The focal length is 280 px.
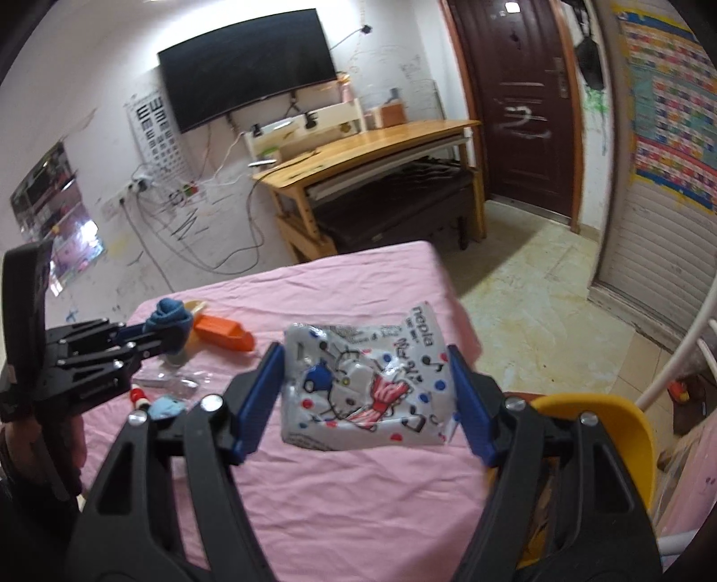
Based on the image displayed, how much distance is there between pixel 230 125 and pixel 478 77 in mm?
1657

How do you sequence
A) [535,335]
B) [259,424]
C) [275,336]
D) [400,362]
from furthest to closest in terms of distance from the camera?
[535,335] → [275,336] → [400,362] → [259,424]

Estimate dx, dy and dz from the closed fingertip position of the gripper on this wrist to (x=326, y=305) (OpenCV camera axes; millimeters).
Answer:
(-41, -12, 164)

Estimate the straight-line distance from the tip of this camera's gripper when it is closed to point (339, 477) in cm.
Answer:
9.4

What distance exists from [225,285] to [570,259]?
1638 mm

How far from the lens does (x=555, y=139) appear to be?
4.057 ft

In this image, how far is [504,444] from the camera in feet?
0.187

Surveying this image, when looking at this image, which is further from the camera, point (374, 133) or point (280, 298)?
point (374, 133)

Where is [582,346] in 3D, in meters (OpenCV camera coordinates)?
(0.897, 0.260, 0.844)

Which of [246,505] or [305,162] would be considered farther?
[305,162]

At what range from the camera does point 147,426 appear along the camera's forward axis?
0.054 m

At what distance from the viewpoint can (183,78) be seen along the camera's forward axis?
0.886 metres

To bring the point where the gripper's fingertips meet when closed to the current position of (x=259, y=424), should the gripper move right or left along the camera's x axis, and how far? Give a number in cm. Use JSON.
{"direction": "left", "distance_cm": 3.4}

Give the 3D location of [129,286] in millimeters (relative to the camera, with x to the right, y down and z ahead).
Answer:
(-1364, 23, 1187)

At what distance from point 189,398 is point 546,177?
80.82 inches

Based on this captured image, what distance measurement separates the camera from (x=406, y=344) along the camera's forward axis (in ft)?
0.329

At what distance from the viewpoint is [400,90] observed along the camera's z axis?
4.977 feet

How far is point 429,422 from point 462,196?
1.424 metres

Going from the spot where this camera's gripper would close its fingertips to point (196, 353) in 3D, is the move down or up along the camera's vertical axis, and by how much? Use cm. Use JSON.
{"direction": "down", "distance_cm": 4.8}

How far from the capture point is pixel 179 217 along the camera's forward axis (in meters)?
1.241

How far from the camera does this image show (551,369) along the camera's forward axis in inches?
32.83

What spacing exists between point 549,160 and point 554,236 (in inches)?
19.83

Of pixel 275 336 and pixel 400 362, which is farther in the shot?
pixel 275 336

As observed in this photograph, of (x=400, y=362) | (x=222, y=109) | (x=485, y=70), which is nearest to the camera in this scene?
(x=400, y=362)

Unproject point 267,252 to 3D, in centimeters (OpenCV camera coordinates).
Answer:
(-57.8, -18.5, 160.2)

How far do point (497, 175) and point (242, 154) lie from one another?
1.779m

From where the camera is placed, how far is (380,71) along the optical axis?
1447mm
